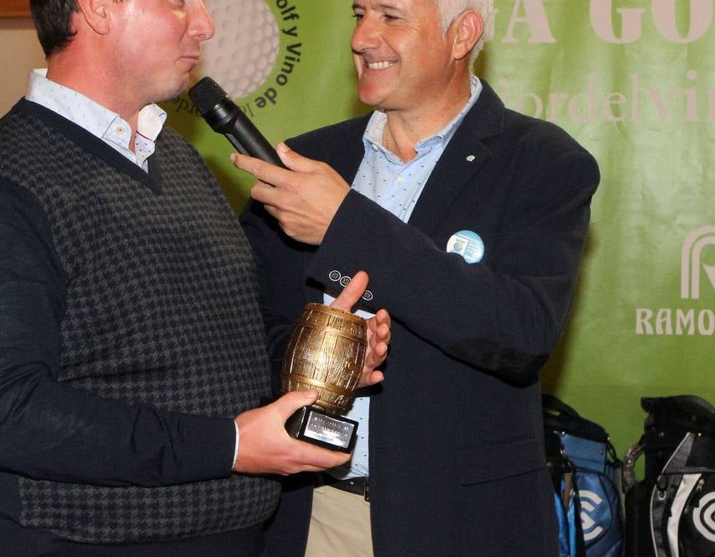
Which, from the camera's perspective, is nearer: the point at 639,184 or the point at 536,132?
the point at 536,132

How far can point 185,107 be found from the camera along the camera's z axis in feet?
11.5

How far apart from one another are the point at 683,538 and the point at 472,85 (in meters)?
1.88

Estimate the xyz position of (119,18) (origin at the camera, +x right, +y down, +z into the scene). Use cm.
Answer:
(-37, -40, 159)

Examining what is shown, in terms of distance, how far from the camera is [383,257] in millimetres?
1603

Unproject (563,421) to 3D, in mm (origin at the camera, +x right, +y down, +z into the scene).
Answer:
(665, 461, 3403)

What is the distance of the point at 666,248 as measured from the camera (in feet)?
11.5

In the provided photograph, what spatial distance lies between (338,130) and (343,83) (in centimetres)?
137

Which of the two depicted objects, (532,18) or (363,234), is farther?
(532,18)

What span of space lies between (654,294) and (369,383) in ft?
6.84

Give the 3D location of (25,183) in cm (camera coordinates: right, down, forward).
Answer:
(-45, -13, 141)

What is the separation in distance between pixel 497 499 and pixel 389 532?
0.19 metres

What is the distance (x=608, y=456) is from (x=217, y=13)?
1978 mm

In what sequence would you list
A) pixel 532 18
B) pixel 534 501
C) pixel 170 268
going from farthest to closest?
1. pixel 532 18
2. pixel 534 501
3. pixel 170 268

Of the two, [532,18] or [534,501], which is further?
[532,18]

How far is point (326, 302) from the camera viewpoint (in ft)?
6.39

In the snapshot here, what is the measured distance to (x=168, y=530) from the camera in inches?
58.6

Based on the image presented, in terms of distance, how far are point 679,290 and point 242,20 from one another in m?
1.71

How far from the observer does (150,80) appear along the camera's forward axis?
5.33 feet

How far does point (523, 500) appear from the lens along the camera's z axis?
71.3 inches

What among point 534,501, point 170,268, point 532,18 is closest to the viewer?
point 170,268

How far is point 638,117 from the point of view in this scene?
136 inches

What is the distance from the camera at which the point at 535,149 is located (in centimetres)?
187
